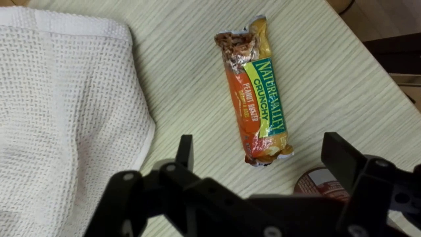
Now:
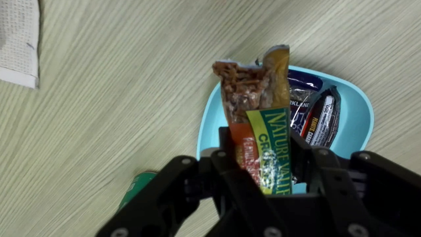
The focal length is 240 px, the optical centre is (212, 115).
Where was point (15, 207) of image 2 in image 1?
out of view
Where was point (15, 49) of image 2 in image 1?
out of view
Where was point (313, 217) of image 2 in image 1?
on the gripper
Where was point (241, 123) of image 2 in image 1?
moved
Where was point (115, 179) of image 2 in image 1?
out of view
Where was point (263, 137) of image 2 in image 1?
moved
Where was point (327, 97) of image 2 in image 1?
out of view
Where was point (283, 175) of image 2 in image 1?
moved
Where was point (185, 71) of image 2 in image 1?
out of view
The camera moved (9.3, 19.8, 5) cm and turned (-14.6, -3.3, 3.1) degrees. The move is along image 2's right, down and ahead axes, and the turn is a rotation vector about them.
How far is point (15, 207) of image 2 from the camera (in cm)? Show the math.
Same point in image 1: out of view, so can't triangulate
Depth ~ 42.0 cm
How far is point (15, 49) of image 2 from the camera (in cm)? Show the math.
Same point in image 1: out of view, so can't triangulate
Depth ~ 28.3 cm
